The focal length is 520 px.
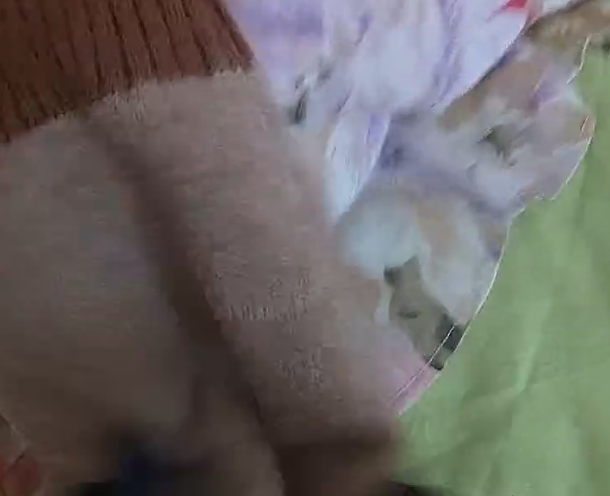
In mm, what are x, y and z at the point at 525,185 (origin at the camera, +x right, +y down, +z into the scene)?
(77, -23, 171)

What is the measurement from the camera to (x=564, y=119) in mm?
178

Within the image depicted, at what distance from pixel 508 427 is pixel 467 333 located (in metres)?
0.03

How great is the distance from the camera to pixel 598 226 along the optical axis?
161 millimetres

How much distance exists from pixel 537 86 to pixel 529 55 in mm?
13

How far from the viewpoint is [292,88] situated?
11.5cm

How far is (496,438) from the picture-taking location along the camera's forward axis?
5.15 inches

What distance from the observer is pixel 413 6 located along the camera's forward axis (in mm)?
132

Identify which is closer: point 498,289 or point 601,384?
point 601,384

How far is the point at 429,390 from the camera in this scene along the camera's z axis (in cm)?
13.9

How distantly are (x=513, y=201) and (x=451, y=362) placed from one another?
63 millimetres

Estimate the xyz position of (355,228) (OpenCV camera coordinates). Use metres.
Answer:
(0.015, -0.006, 0.151)

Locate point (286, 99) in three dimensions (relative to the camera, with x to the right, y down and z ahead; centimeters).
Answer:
(-0.4, -3.4, 11.5)

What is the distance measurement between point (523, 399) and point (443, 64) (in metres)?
0.10

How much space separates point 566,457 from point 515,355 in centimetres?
3.4

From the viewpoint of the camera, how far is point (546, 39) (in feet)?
0.61

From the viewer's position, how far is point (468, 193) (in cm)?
17.0

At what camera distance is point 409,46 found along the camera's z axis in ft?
0.44

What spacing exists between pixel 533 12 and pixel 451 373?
0.14 m
